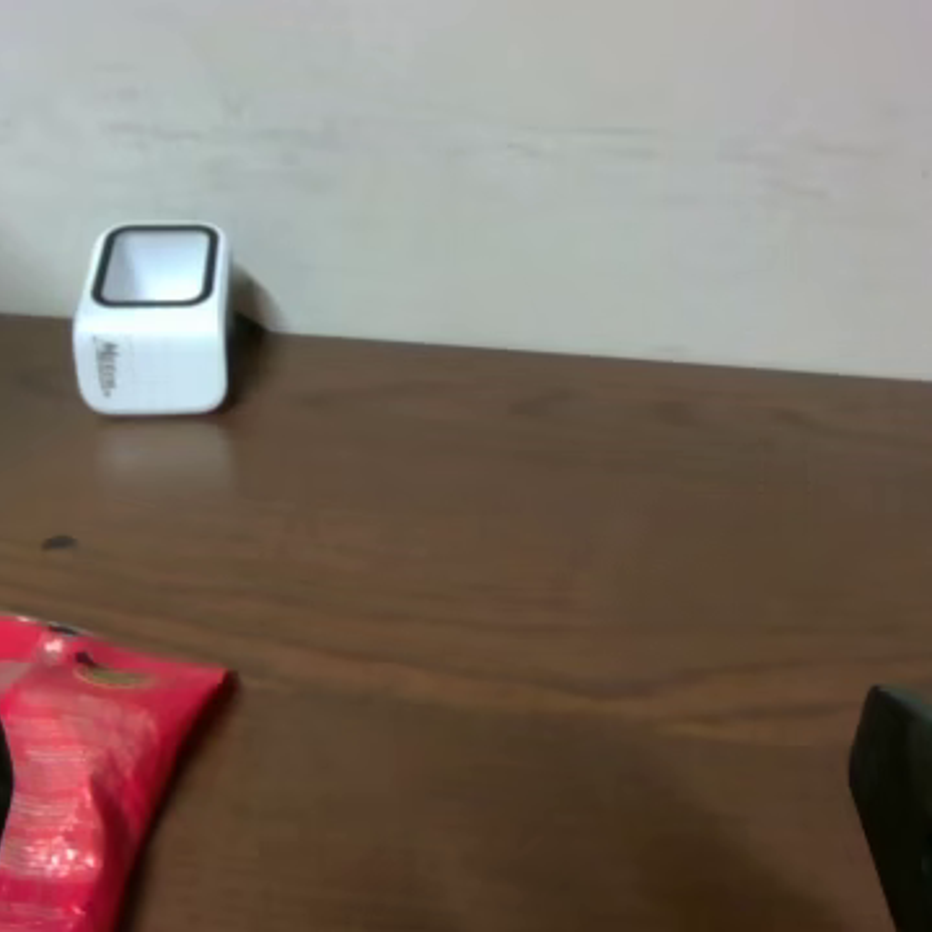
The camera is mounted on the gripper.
(1) To remove the red packet at 99,702 from the shot by discarding one half, right or left, which half goes?
Solution: Left.
(2) Suppose the image is rotated 180 degrees. Which of the red packet at 99,702 or the white barcode scanner at 151,319 would end up nearer the bottom edge?
Solution: The white barcode scanner.
(3) With view-space z negative in front of the camera, would the white barcode scanner at 151,319 or the red packet at 99,702 have a z of greater magnitude? Answer the red packet at 99,702 or the white barcode scanner at 151,319.
Solution: The white barcode scanner.
